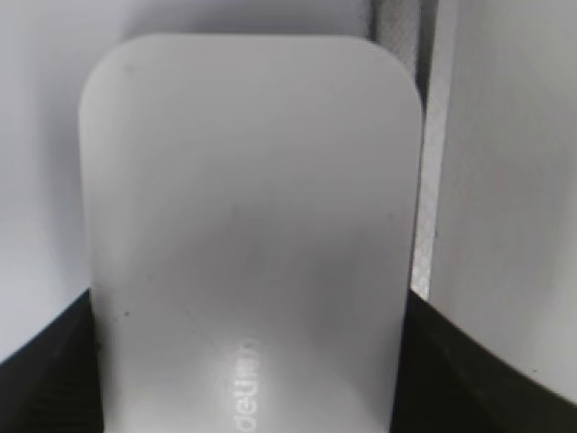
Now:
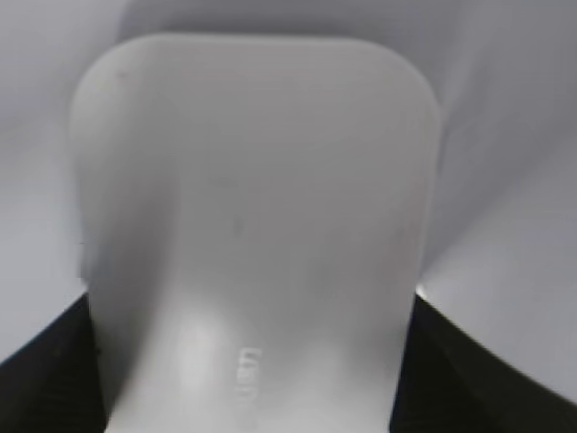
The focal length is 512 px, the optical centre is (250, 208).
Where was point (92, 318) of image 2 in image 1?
on the gripper
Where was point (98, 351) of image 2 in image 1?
on the gripper
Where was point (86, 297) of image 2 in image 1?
on the gripper
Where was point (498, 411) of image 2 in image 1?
on the gripper
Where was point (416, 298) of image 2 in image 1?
on the gripper
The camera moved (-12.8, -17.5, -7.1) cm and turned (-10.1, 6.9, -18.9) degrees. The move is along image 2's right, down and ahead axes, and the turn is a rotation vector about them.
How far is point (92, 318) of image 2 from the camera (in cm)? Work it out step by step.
In image 1: it moves with the camera, so can't triangulate
Depth by eye: about 10.1 cm
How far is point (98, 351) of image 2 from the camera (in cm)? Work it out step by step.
In image 1: it moves with the camera, so can't triangulate
Depth by eye: about 10.2 cm
